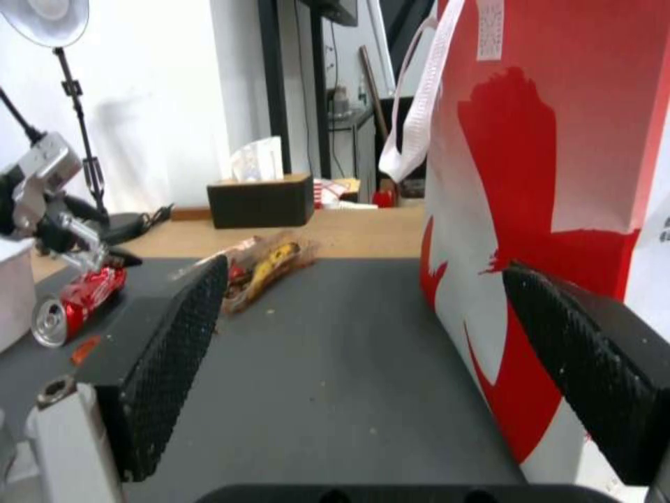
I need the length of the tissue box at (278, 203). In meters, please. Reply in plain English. The estimated length of the tissue box at (278, 203) is 0.24 m.
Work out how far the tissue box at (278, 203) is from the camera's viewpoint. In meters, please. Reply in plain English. The z-distance from the camera to the tissue box at (278, 203) is 0.75 m.
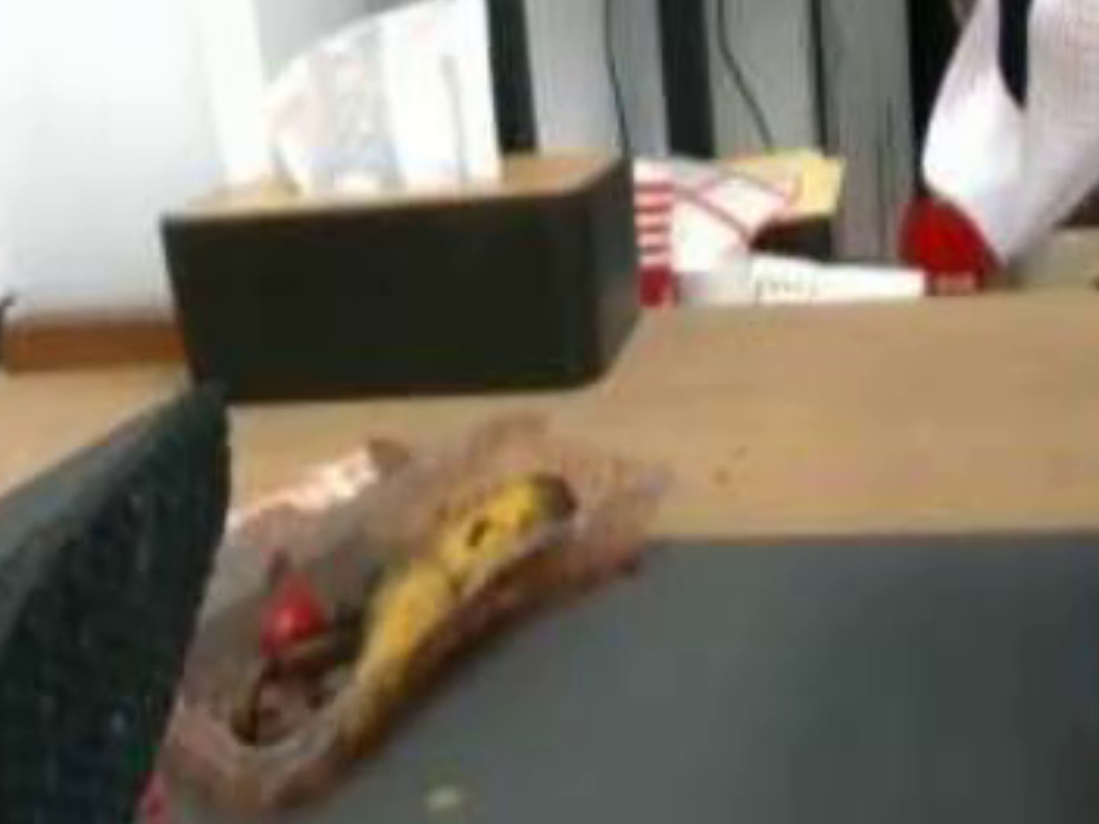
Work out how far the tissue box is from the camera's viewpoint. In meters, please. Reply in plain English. The z-distance from the camera to the tissue box is 0.75 m.
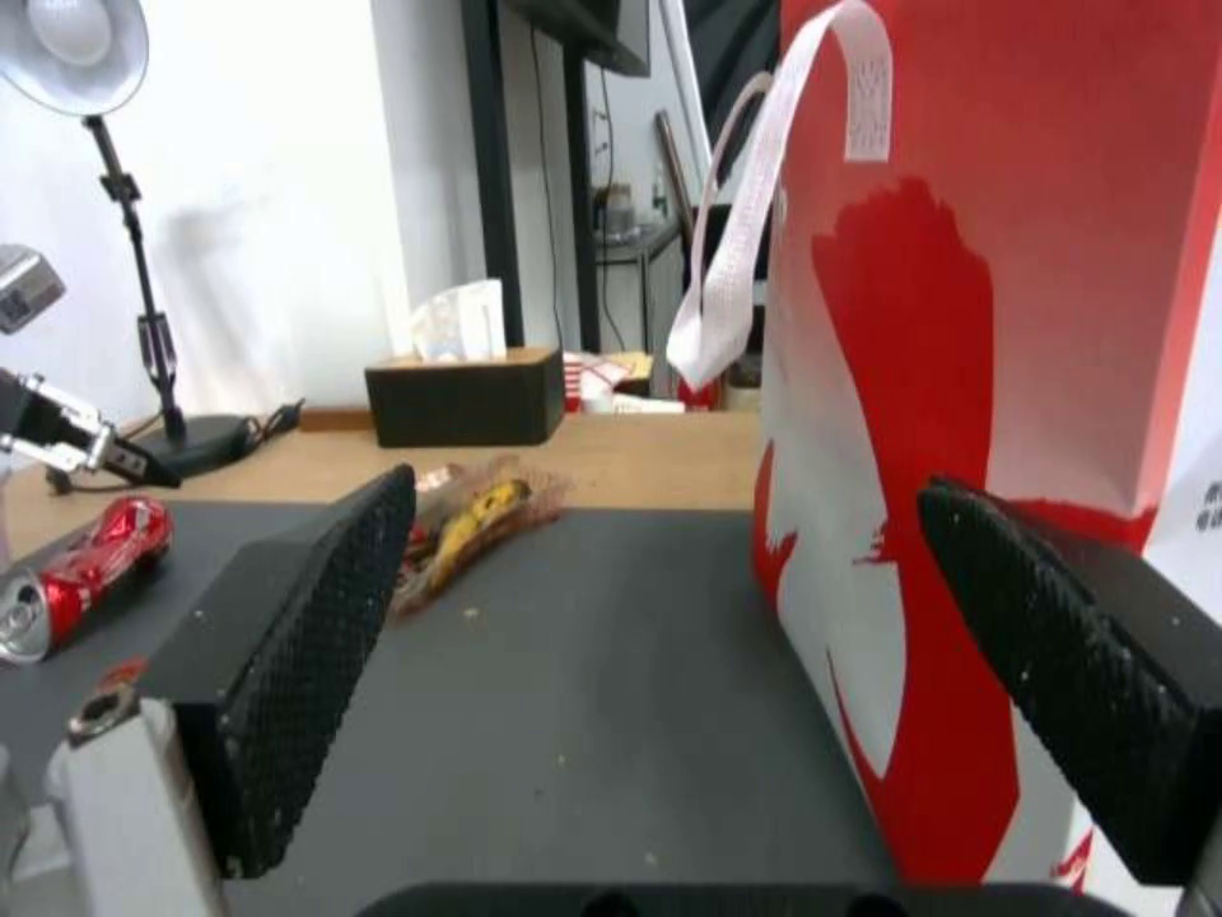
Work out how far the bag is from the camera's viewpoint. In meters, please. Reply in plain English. The z-distance from the camera to the bag is 0.16 m.
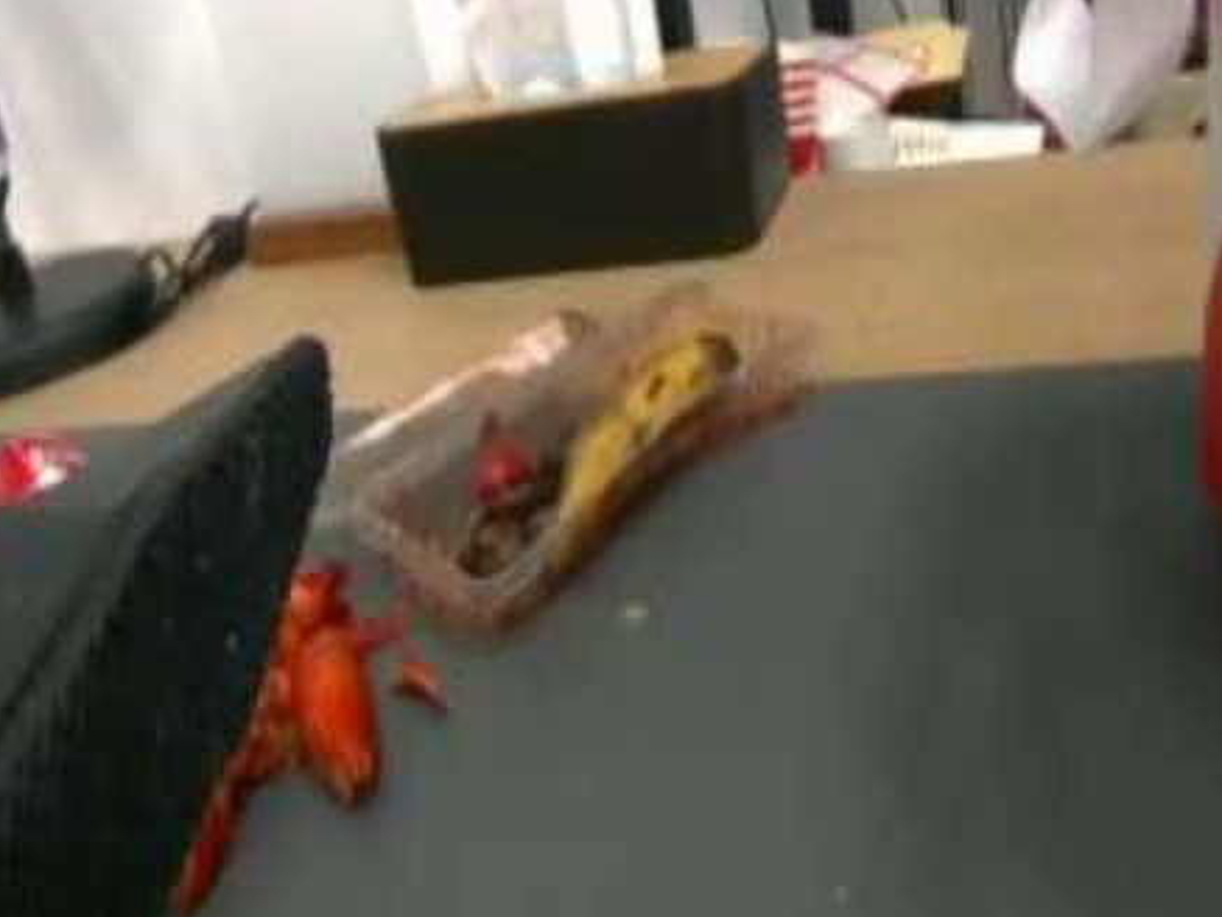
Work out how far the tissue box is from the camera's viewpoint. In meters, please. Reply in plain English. The z-distance from the camera to the tissue box is 0.78 m.
